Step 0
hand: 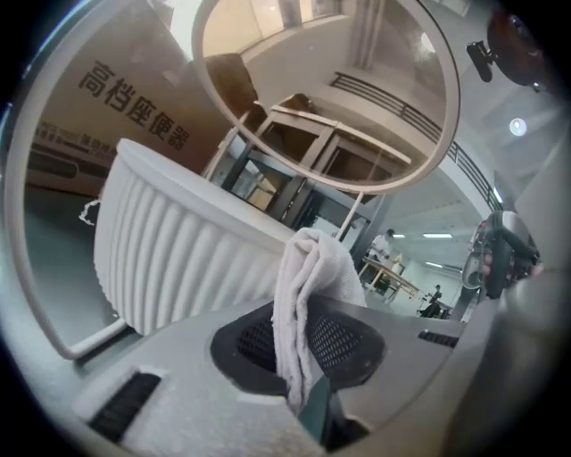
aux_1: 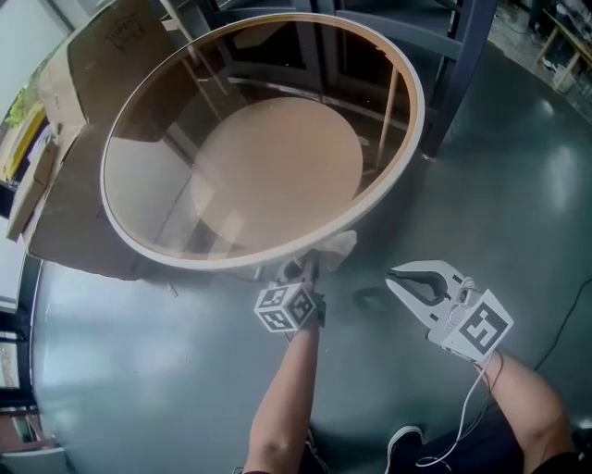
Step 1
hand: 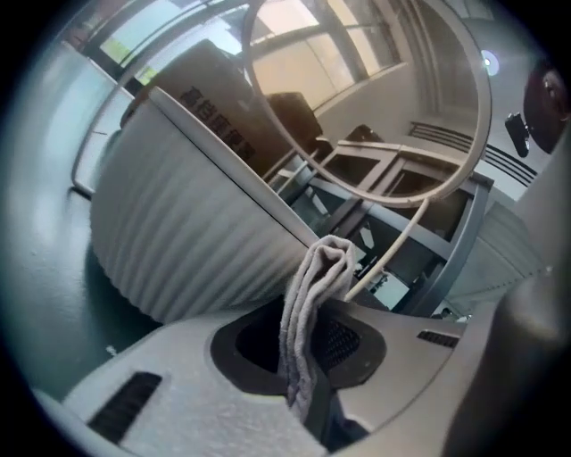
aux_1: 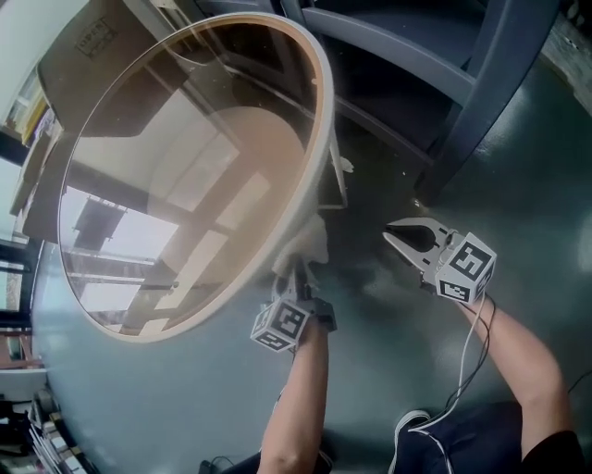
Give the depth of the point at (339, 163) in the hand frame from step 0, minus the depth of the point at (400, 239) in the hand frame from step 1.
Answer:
446 millimeters
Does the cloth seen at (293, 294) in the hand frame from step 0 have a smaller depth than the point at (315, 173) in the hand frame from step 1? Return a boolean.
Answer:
true
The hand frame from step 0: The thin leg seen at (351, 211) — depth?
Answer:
412 millimeters
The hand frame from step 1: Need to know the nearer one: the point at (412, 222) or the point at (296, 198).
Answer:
the point at (412, 222)
